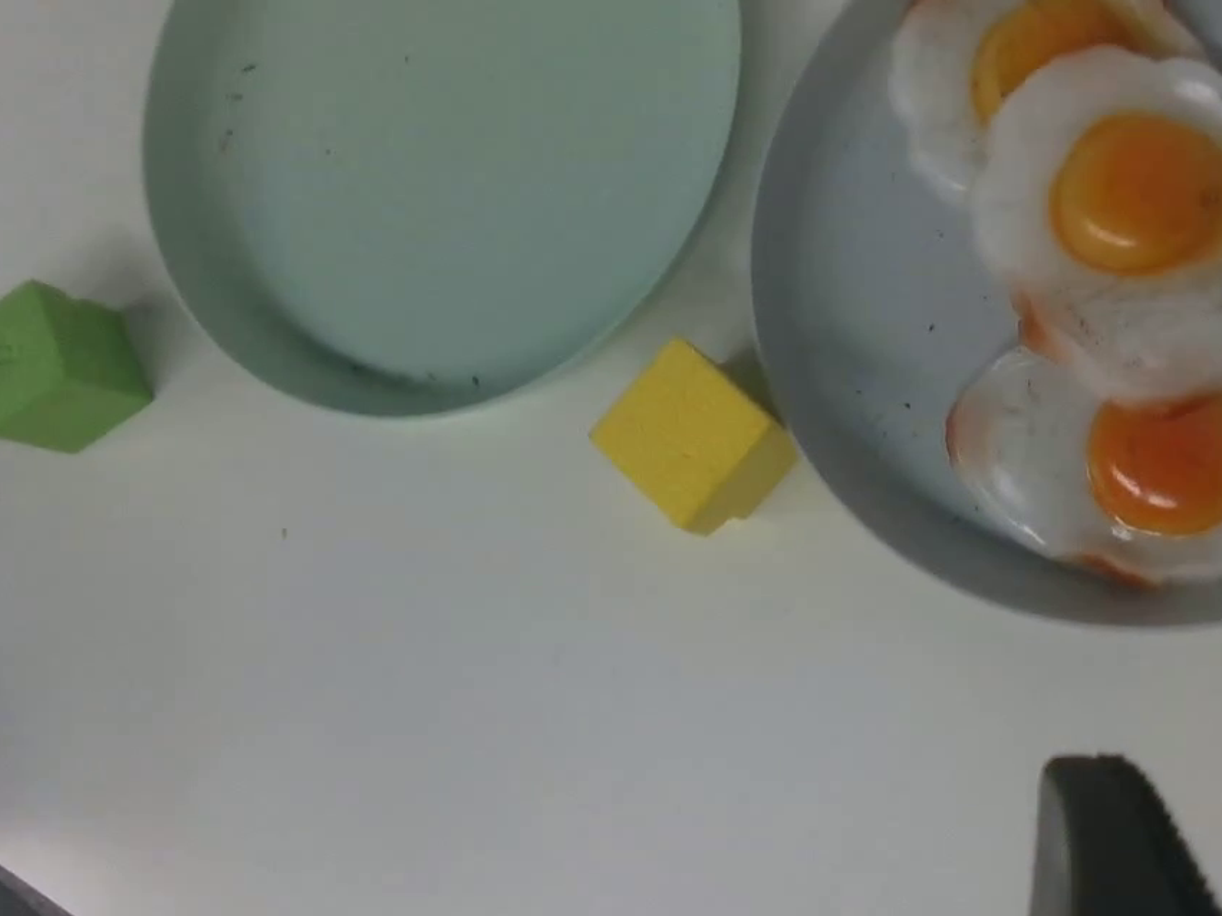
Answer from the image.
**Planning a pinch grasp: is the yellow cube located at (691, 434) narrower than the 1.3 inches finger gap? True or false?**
False.

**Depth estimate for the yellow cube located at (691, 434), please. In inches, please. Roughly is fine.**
The camera's distance to the yellow cube located at (691, 434) comes out to 12 inches.

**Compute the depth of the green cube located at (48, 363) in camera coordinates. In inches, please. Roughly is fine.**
The picture puts the green cube located at (48, 363) at a depth of 15 inches.

